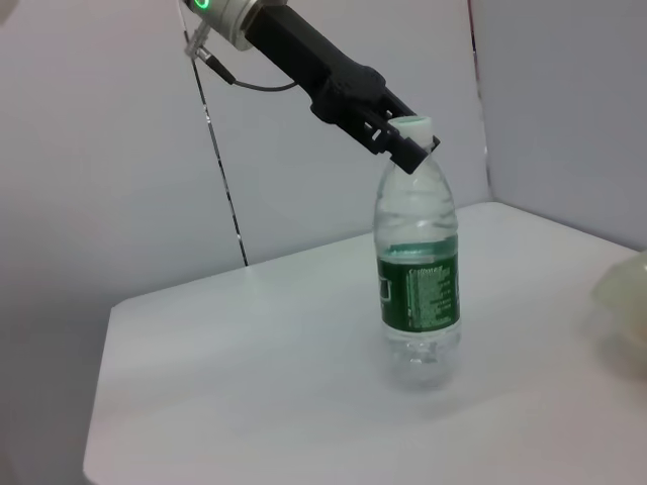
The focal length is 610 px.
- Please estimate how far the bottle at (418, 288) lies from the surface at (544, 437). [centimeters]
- 13.3 centimeters.
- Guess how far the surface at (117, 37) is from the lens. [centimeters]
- 75.9 centimeters.
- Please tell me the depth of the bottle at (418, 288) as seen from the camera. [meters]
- 0.455 meters.
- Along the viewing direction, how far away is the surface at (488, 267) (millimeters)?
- 729 millimeters.
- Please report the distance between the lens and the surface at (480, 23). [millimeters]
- 871 millimeters.
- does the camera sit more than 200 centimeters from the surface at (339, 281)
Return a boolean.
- False
